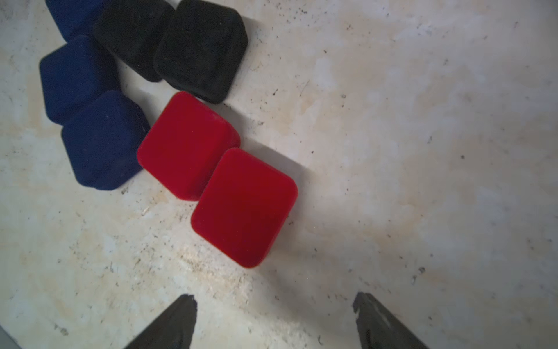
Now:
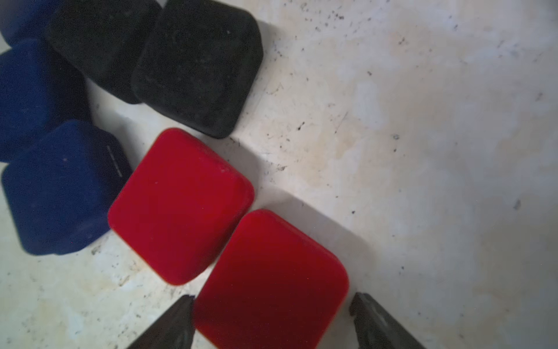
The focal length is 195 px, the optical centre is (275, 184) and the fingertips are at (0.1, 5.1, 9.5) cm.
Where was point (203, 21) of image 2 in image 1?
[203, 17]
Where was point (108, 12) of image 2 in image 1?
[137, 14]
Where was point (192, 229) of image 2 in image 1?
[195, 159]
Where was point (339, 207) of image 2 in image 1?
[302, 149]
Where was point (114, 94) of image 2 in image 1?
[140, 73]
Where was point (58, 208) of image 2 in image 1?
[102, 151]
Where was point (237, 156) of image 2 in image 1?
[228, 115]
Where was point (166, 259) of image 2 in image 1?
[177, 180]
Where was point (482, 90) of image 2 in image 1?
[406, 59]
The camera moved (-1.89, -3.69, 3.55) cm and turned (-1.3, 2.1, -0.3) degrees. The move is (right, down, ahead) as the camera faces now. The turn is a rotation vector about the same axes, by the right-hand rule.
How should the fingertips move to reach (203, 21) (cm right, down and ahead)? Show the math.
Same point in image 1: (203, 17)
Lens distortion: small, but non-square pixels can throw off triangulation
Depth by eye ≈ 9.8 cm
Right of the camera ≈ -3.6 cm
Down from the camera ≈ -7.6 cm
Offset = (right, down, depth) - fingertips = (-3.6, -7.6, 9.8) - (0.1, 5.1, 9.5) = (-3.7, -12.7, 0.3) cm
Between the fingers? no
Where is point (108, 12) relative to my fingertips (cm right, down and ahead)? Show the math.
Same point in image 1: (137, 14)
Lens distortion: small
With the camera's turn undone = (137, 14) rotated by (1.3, -2.1, 0.3) degrees = (124, 0)
Shift in x = 124 - 108 = 16 px
Pixels from centre = 124 - 275 = -151 px
Depth = (focal length * move right - pixels from centre * move ahead) / shift = (195 * (-1.89) - (-151) * 3.55) / 16 = (-368.55 - (-536.05)) / 16 = 167.5 / 16 = 10.5 cm
Right of the camera ≈ -9.0 cm
Down from the camera ≈ -8.6 cm
Offset = (right, down, depth) - fingertips = (-9.0, -8.6, 10.5) - (0.1, 5.1, 9.5) = (-9.1, -13.7, 1.0) cm
Between the fingers? no
